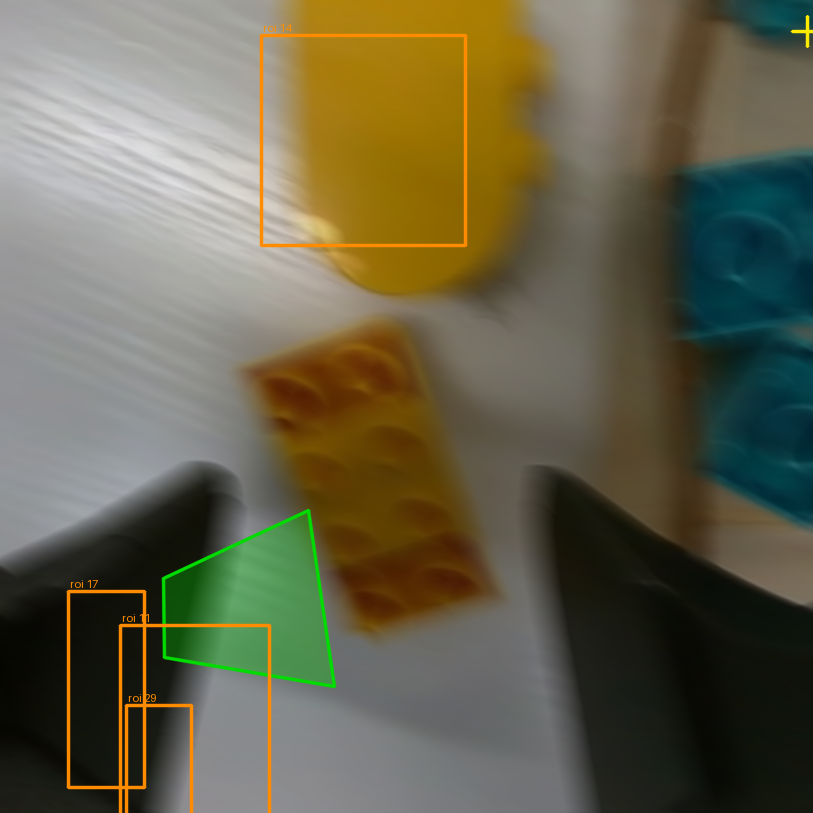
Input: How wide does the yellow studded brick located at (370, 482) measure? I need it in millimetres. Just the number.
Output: 31
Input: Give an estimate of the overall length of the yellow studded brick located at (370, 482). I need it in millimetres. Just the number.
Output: 61
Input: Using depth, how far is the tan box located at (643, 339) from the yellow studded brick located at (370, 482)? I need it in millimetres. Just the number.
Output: 67
